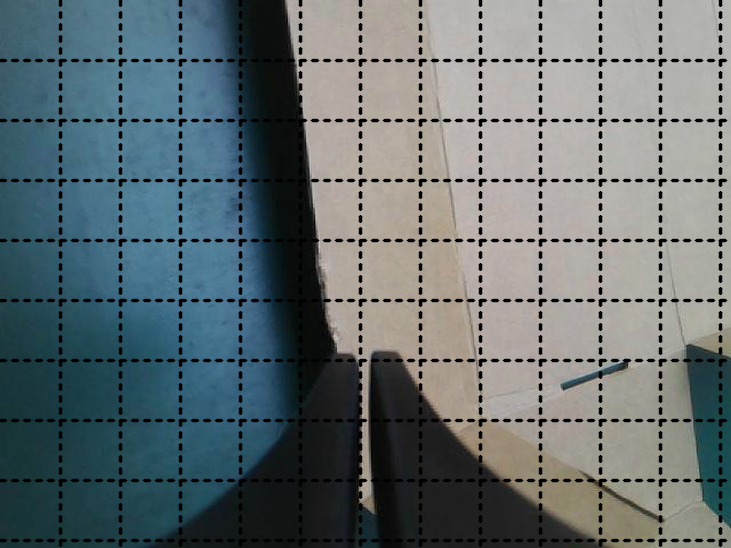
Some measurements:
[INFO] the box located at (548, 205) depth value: 32.1 cm
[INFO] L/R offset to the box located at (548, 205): 10.7 cm right
